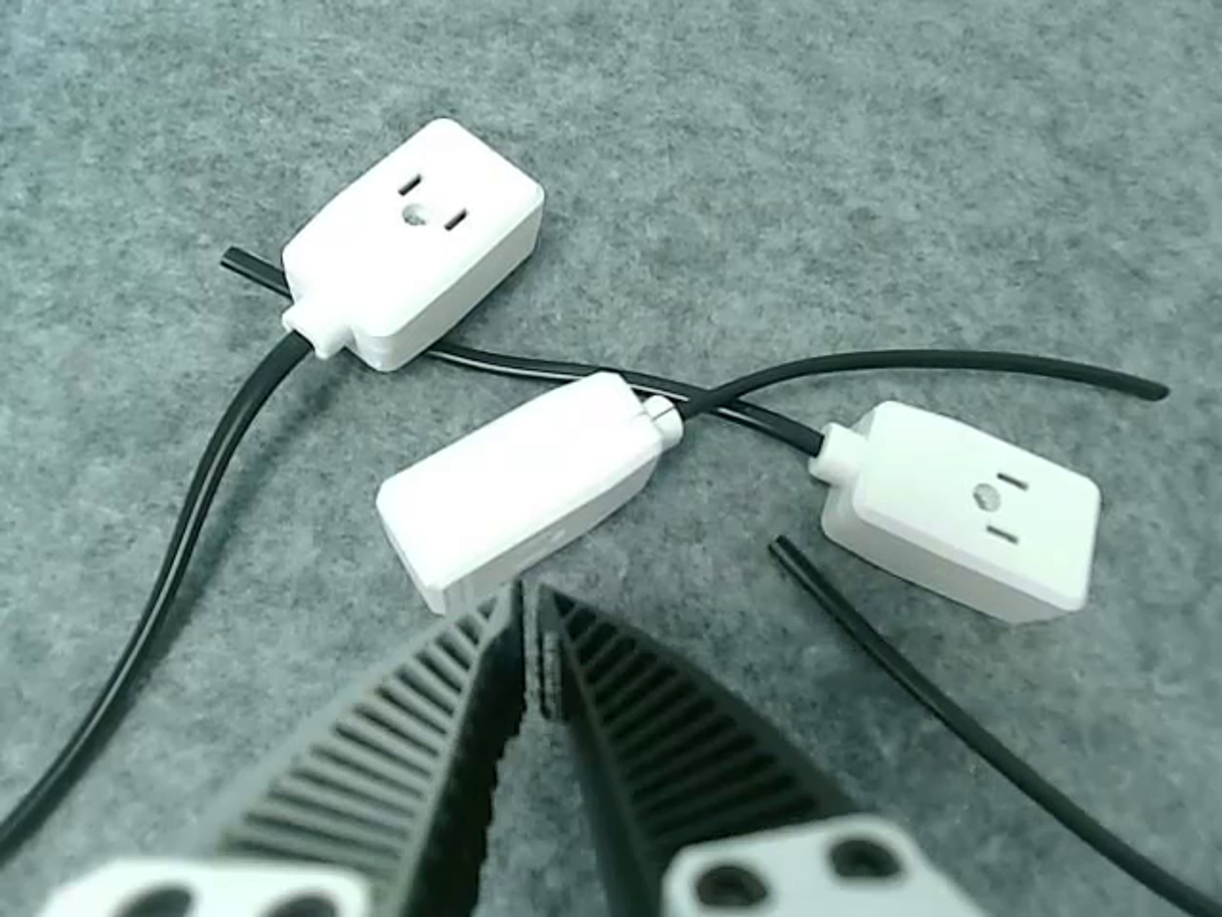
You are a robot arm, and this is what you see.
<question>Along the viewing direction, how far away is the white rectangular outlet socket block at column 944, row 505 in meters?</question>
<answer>0.144m.</answer>
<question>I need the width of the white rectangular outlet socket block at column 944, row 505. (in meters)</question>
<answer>0.028m.</answer>
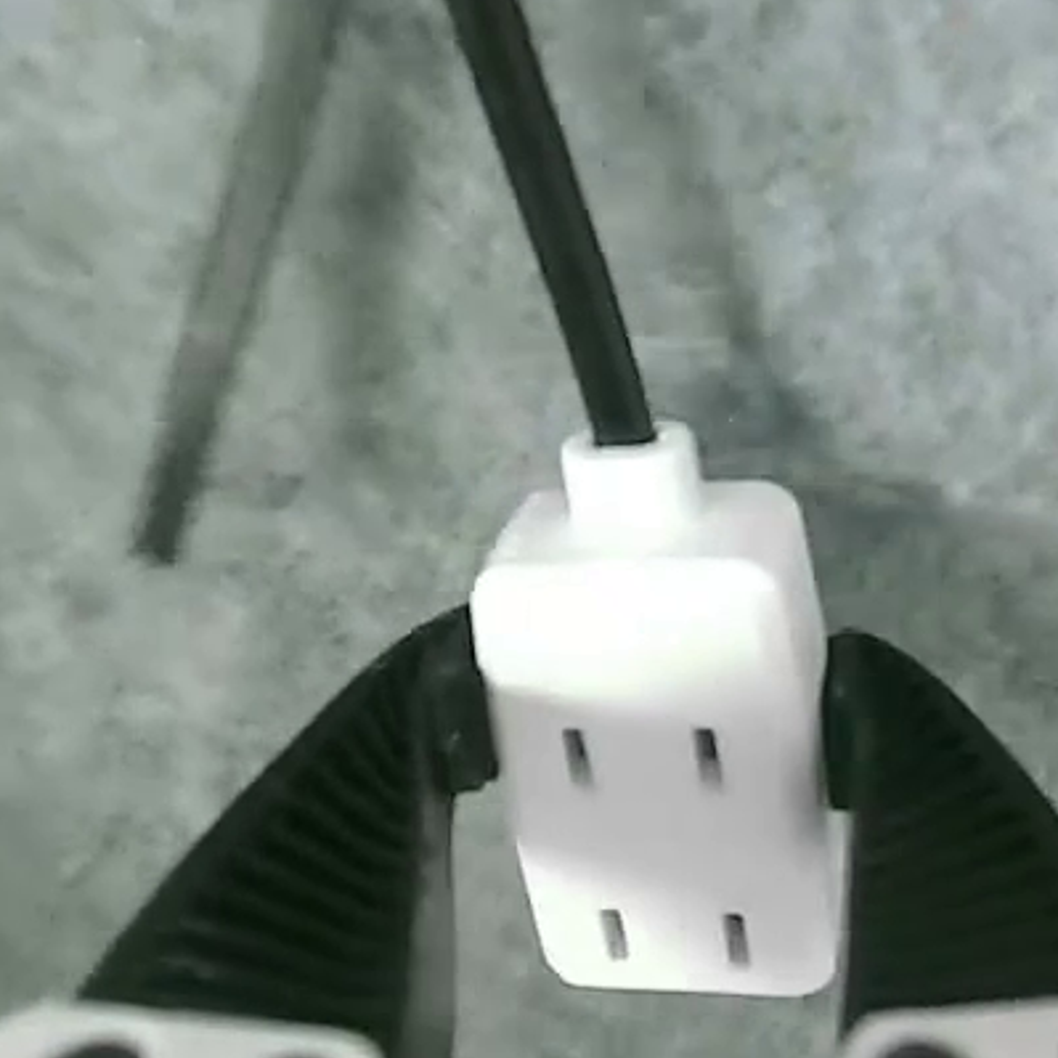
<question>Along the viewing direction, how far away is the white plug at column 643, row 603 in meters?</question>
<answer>0.107m.</answer>
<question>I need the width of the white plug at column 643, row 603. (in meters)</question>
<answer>0.031m.</answer>
